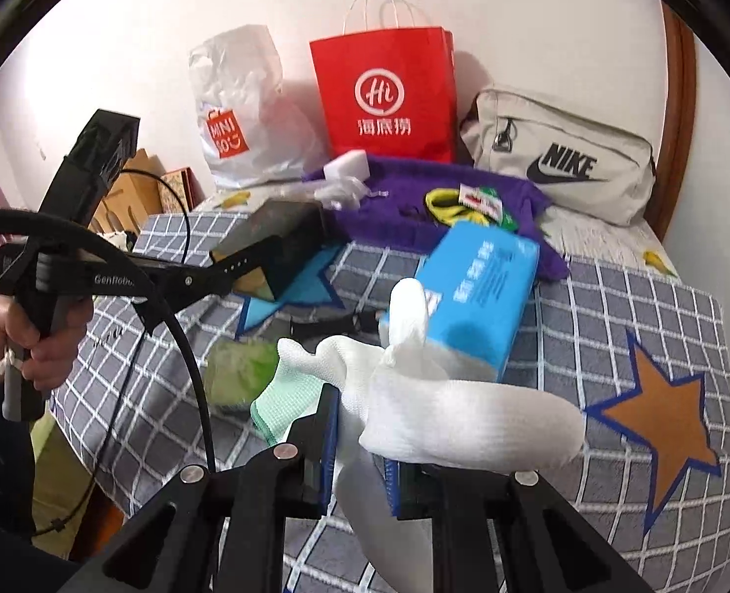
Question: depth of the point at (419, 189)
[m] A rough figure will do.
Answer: approximately 0.46 m

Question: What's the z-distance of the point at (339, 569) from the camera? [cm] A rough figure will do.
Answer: approximately 13 cm

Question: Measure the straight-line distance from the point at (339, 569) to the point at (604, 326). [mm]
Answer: approximately 312 mm

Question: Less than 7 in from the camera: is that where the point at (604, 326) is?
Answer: no

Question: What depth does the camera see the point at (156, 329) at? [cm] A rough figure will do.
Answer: approximately 30 cm

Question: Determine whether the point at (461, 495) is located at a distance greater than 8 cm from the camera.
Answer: no

